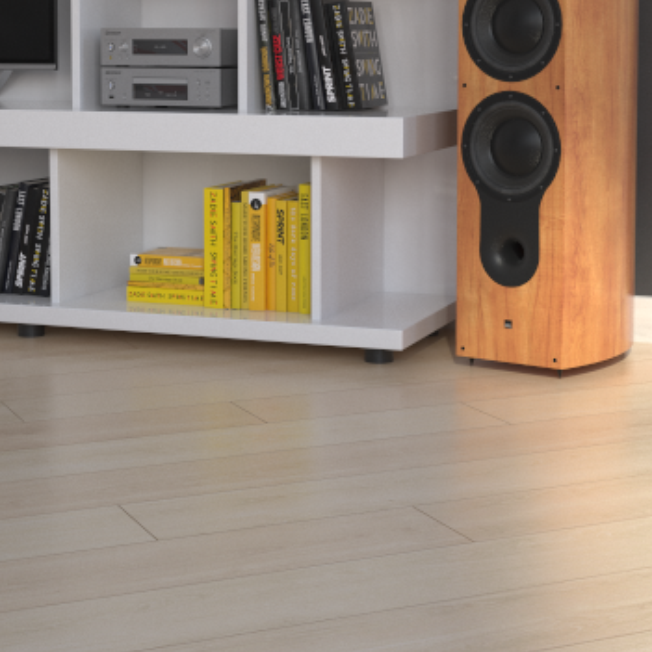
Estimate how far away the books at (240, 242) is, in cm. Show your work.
Opposite edges: (245, 180), (226, 306)
Actual size ≈ 27.7 cm
Size in pixels = √((245 − 226)² + (306 − 180)²) = 127 px
Focal length ≈ 1650 px
Depth = focal length × actual size ÷ size in pixels = 1650 × 27.7 ÷ 127 = 359.9 cm
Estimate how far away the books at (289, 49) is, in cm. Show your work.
Opposite edges: (290, 0), (292, 112)
Actual size ≈ 27.2 cm
Size in pixels = √((292 − 290)² + (112 − 0)²) = 112 px
Depth = focal length × actual size ÷ size in pixels = 1650 × 27.2 ÷ 112 = 400.7 cm
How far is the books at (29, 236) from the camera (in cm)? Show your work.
Opposite edges: (35, 180), (20, 293)
Actual size ≈ 25.9 cm
Size in pixels = √((35 − 20)² + (293 − 180)²) = 114 px
Depth = focal length × actual size ÷ size in pixels = 1650 × 25.9 ÷ 114 = 374.9 cm
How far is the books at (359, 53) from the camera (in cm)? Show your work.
Opposite edges: (346, 0), (364, 110)
Actual size ≈ 24.3 cm
Size in pixels = √((364 − 346)² + (110 − 0)²) = 111 px
Depth = focal length × actual size ÷ size in pixels = 1650 × 24.3 ÷ 111 = 361.2 cm
